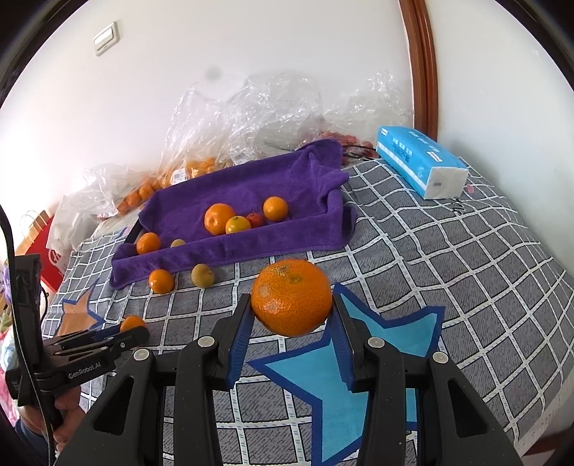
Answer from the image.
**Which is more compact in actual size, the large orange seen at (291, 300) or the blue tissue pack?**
the large orange

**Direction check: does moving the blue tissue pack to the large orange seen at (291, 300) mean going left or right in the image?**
left

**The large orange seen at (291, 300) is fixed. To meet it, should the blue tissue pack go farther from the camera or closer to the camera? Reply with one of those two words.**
closer

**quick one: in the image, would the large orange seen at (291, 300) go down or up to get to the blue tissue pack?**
up

